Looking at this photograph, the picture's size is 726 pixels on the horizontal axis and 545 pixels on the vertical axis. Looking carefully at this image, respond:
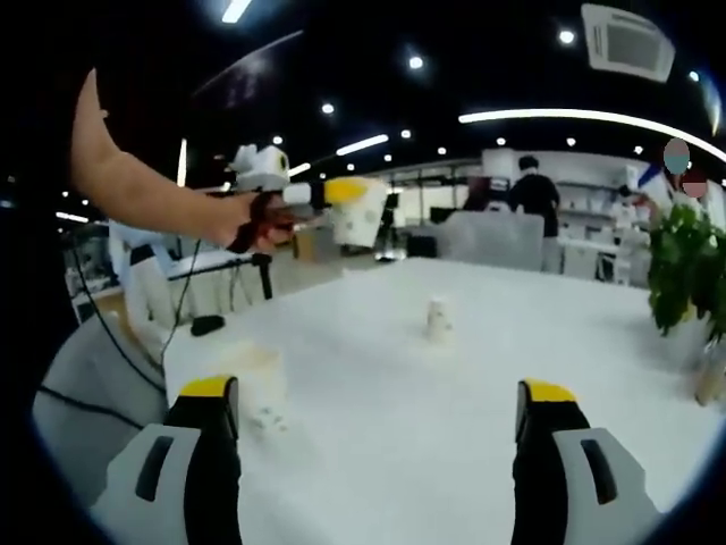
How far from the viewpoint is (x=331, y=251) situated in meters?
5.692

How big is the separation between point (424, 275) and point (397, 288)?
0.201 metres

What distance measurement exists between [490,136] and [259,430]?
18.138 feet

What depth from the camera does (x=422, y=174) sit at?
5687mm

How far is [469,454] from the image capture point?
185 millimetres

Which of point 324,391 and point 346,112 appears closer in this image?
point 324,391

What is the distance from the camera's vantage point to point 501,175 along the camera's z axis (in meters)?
4.248

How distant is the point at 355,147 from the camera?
4.336m

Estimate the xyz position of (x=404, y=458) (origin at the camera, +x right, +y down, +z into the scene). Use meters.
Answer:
(0.031, 0.186, 0.194)

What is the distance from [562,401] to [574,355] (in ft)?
1.267

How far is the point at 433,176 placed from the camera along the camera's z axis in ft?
18.322

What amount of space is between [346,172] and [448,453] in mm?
6349

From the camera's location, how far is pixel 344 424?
0.247m

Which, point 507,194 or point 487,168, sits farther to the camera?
point 487,168

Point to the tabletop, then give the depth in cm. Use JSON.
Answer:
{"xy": [454, 397], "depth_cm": 27.9}

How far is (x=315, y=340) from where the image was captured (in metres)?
0.459

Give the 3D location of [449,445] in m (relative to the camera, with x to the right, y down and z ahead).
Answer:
(0.081, 0.181, 0.203)

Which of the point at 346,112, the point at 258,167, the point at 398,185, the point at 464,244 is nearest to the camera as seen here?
the point at 258,167
